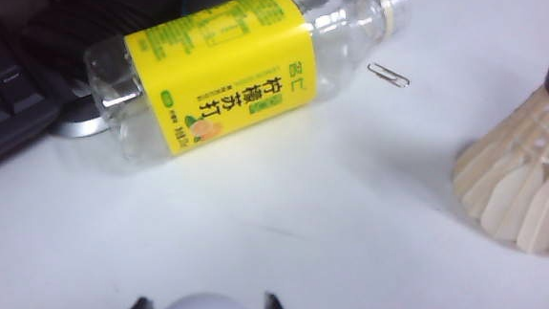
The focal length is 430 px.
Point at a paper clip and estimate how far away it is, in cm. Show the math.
Position in the image: (380, 71)
Edges: (368, 65), (408, 85)
Apparent span = √((408 − 368)² + (85 − 65)²) = 45 px
Physical span ≈ 2.7 cm
Distance = focal length × physical span ÷ apparent span = 430 × 2.7 ÷ 45 = 25.8 cm
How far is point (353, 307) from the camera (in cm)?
16.8
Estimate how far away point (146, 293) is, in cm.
18.3
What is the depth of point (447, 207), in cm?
19.2
